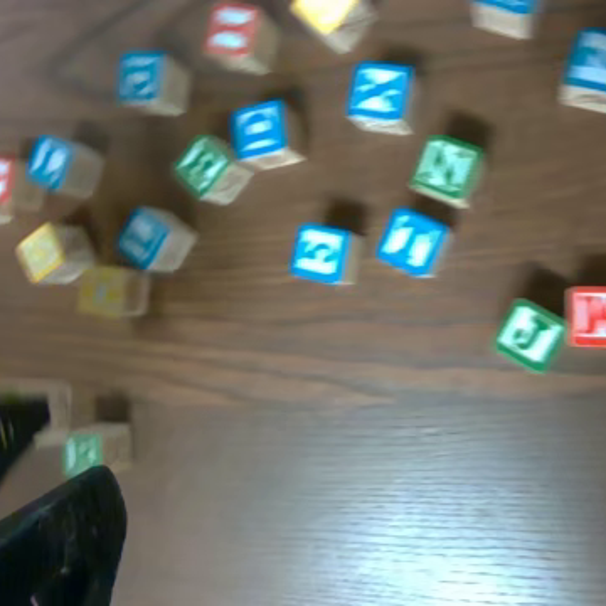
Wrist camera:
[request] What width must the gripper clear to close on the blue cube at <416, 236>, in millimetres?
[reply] 35 mm
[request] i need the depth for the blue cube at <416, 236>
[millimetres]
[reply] 298 mm
